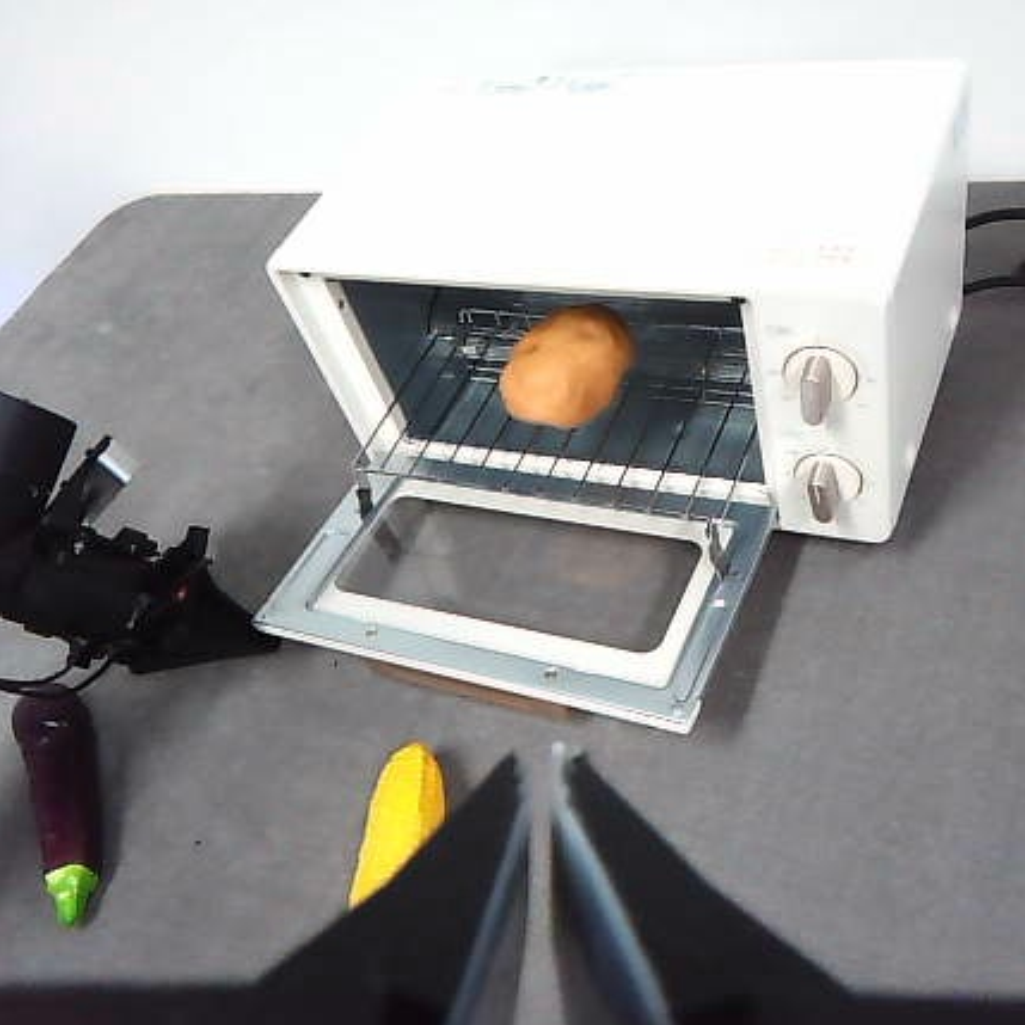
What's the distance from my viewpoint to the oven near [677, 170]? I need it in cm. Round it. 59 cm
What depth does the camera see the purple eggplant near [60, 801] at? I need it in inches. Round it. 25 in
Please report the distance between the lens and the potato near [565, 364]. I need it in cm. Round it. 61 cm
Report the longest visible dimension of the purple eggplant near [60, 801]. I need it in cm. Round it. 14 cm
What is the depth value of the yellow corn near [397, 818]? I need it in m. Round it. 0.57 m
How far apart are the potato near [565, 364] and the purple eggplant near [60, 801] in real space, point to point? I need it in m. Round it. 0.39 m
